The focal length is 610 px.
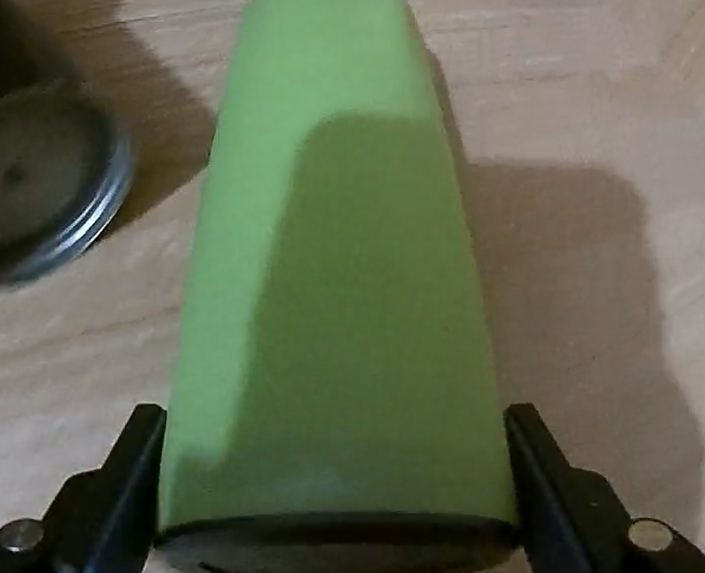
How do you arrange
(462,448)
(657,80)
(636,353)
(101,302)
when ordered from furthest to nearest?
(657,80), (636,353), (101,302), (462,448)

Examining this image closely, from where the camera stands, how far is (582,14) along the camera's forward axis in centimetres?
32.3

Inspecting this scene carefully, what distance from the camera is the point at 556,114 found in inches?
9.84

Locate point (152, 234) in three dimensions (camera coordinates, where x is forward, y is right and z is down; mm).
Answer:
(172, -59, -15)

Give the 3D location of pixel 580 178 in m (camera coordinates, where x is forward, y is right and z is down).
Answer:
(0.227, 0.091, -0.043)

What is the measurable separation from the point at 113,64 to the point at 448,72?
0.463ft

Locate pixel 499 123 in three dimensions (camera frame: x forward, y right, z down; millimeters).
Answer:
(237, 61, -66)

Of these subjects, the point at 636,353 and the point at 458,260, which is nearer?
the point at 458,260

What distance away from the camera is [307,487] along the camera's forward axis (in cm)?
7.9

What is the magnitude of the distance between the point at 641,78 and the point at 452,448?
0.287m

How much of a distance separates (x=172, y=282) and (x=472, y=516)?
0.366 ft

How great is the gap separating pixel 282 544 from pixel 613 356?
137 mm

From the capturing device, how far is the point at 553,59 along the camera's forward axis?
0.919 ft

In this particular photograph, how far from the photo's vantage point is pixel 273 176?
0.117 m

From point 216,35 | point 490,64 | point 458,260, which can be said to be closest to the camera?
point 458,260

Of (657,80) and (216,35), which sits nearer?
(216,35)

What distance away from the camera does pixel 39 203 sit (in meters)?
0.148

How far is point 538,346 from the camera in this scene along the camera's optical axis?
177mm

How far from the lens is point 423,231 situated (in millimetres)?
113

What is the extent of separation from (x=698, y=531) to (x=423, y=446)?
0.408 ft

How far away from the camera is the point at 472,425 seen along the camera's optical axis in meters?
0.093

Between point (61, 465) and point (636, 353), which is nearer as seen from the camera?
point (61, 465)

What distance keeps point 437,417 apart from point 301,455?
22 mm
